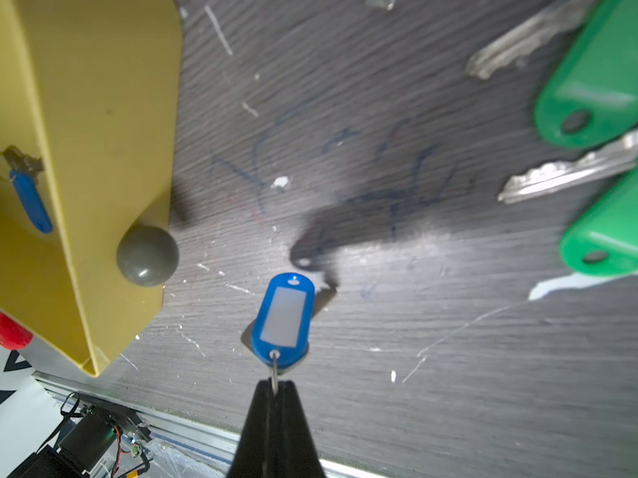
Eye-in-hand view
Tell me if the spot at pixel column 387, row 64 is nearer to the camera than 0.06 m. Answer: Nope
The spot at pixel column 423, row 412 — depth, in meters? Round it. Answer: 0.16 m
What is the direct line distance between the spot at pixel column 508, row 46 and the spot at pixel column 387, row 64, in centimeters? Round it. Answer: 3 cm
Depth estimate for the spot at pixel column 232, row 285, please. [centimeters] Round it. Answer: 16 cm
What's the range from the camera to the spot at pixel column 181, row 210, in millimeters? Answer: 143 mm
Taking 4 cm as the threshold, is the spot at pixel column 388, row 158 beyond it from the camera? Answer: Yep
